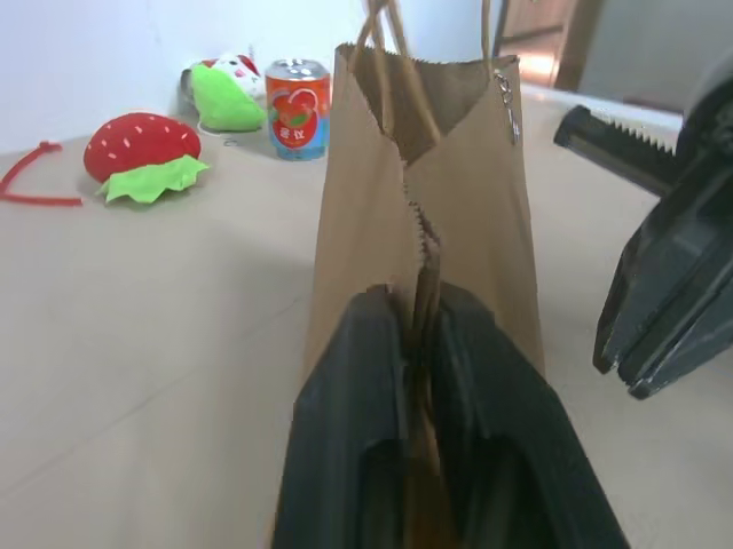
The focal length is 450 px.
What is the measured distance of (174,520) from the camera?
0.175 metres

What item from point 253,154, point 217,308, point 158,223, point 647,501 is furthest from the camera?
point 253,154

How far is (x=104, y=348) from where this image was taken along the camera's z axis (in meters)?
0.247

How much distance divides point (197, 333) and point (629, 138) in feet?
0.745

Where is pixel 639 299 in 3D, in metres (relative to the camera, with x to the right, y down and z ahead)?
(0.057, 0.005, 0.094)

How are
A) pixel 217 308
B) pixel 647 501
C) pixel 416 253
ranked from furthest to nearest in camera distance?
1. pixel 217 308
2. pixel 647 501
3. pixel 416 253

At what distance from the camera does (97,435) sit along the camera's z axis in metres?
0.204

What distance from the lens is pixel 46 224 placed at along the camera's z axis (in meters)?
0.352

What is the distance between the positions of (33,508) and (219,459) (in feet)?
0.230

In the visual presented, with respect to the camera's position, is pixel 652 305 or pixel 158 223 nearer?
pixel 652 305

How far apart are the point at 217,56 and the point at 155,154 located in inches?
10.36

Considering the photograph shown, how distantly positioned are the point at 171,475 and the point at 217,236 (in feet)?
0.644

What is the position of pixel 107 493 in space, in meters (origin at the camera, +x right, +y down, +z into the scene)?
(-0.105, 0.088, 0.182)

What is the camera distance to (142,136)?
38.3 cm

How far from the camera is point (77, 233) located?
343 millimetres

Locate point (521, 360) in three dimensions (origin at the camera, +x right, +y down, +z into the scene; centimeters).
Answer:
(2.3, 1.3, 6.9)

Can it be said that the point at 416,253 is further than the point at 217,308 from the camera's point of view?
No

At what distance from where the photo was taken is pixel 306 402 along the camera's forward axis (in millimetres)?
67

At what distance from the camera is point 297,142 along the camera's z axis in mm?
451

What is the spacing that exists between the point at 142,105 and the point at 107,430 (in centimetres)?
44.4

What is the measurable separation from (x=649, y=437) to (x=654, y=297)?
0.160 metres

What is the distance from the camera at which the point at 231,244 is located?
1.108 feet
